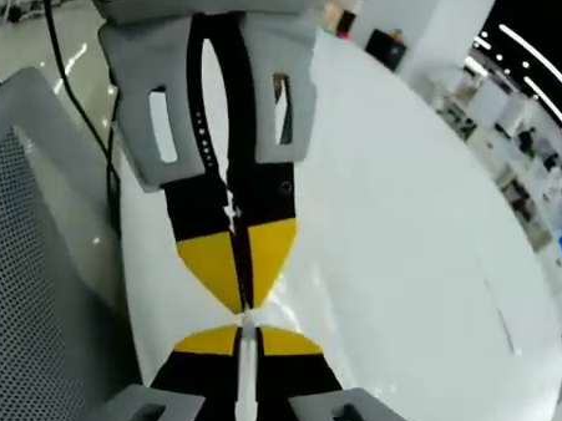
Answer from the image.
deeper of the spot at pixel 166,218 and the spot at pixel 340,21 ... spot at pixel 340,21
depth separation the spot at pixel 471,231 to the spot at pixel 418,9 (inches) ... 46.2
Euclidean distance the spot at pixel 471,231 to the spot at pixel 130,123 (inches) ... 25.0
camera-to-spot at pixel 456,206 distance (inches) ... 20.2
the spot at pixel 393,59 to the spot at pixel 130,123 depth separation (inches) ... 75.9
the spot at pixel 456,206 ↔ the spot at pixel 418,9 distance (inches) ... 91.3
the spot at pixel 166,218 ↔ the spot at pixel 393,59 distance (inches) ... 100.0
